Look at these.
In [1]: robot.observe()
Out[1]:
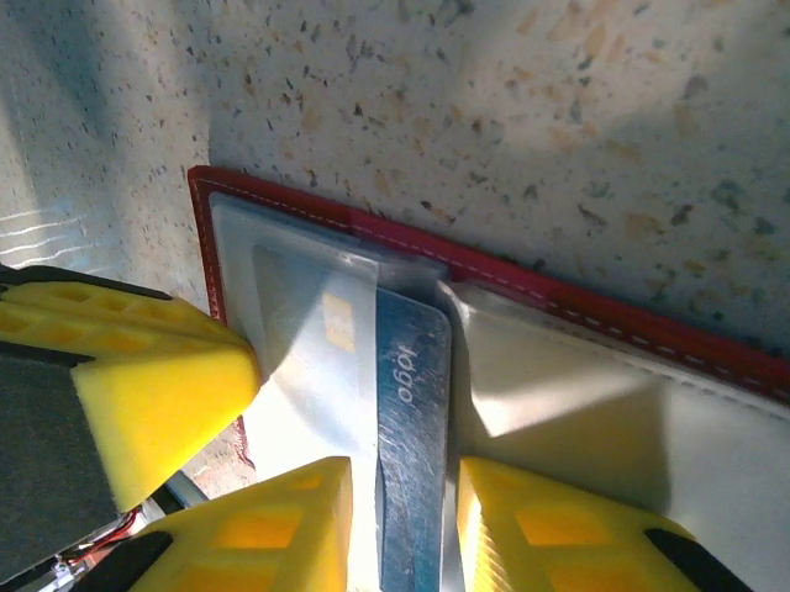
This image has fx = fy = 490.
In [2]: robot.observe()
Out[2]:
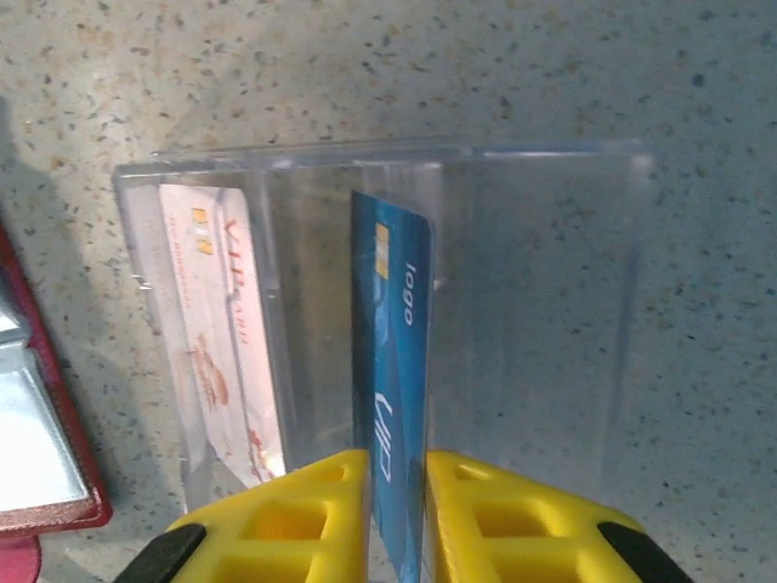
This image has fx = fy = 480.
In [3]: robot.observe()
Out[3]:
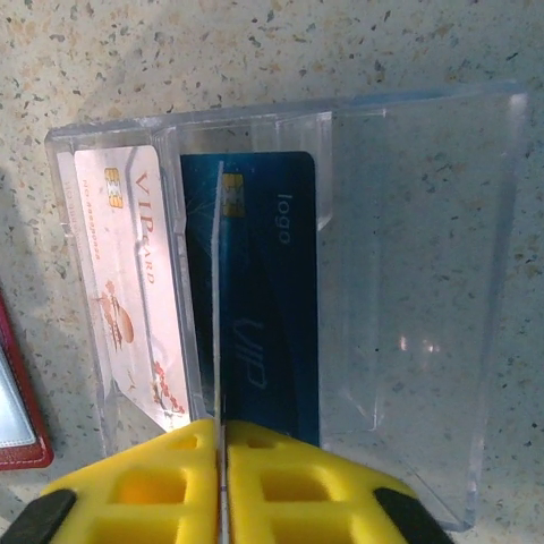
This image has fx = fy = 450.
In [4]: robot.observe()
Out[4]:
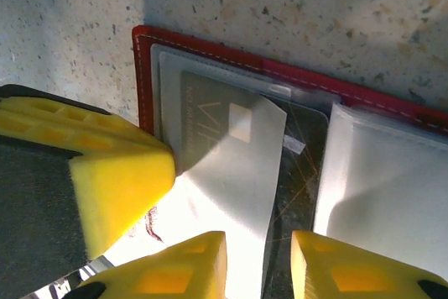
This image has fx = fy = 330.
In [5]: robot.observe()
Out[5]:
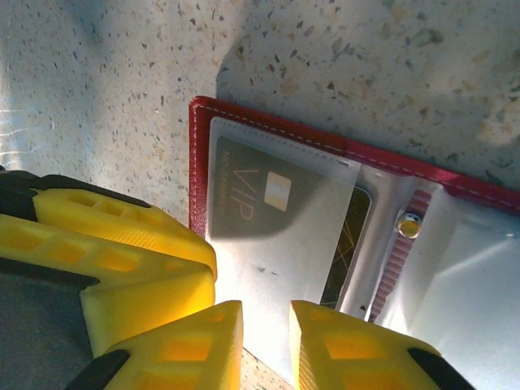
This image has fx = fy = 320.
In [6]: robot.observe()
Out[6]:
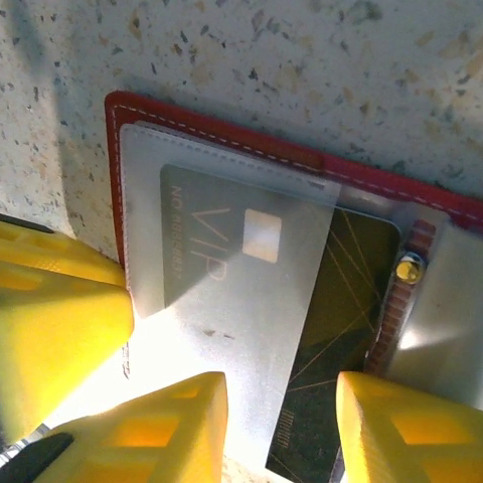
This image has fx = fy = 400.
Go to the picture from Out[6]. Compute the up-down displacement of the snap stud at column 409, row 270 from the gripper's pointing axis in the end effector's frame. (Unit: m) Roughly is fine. 0.04 m up
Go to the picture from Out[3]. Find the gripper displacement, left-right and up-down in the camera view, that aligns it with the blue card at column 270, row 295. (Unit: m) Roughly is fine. 0.01 m to the right; 0.02 m up
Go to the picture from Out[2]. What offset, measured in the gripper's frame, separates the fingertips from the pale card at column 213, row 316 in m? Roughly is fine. 0.05 m to the left; 0.01 m up; 0.04 m forward
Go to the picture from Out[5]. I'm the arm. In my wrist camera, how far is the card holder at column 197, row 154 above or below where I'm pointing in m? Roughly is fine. 0.03 m up
